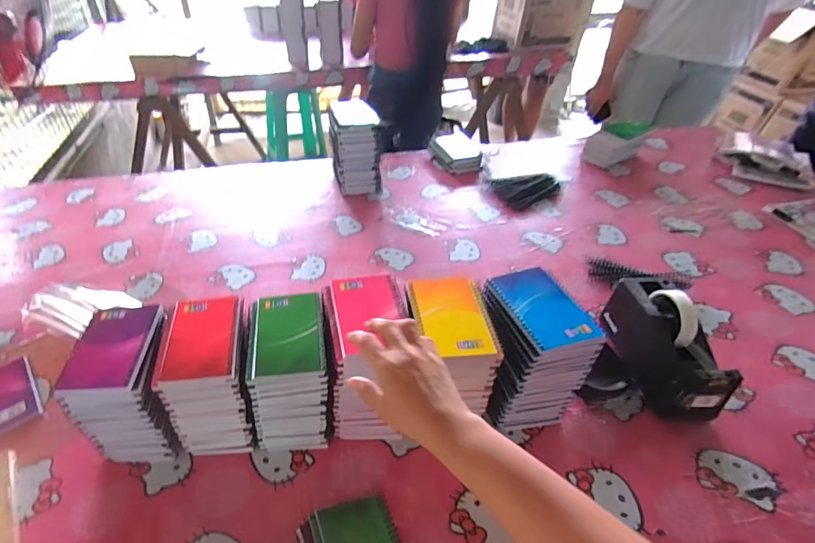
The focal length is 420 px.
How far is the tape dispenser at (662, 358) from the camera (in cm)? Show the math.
Edge pixels: (611, 293), (725, 406)
Physical span ~ 23.1 cm
Apparent span = sqrt((725 - 611)**2 + (406 - 293)**2) = 161 px
Depth = focal length * physical span / apparent span = 420 * 23.1 / 161 = 60.3 cm
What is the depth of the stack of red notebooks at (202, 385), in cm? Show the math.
Edge pixels: (194, 300), (206, 454)
Physical span ~ 20.5 cm
Apparent span = sqrt((206 - 194)**2 + (454 - 300)**2) = 154 px
Depth = focal length * physical span / apparent span = 420 * 20.5 / 154 = 55.9 cm
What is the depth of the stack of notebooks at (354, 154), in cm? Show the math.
Edge pixels: (355, 98), (354, 196)
Physical span ~ 23.6 cm
Apparent span = sqrt((355 - 354)**2 + (196 - 98)**2) = 98 px
Depth = focal length * physical span / apparent span = 420 * 23.6 / 98 = 101.1 cm
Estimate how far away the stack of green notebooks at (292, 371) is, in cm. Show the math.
Edge pixels: (280, 295), (292, 451)
Physical span ~ 20.7 cm
Apparent span = sqrt((292 - 280)**2 + (451 - 295)**2) = 156 px
Depth = focal length * physical span / apparent span = 420 * 20.7 / 156 = 55.7 cm
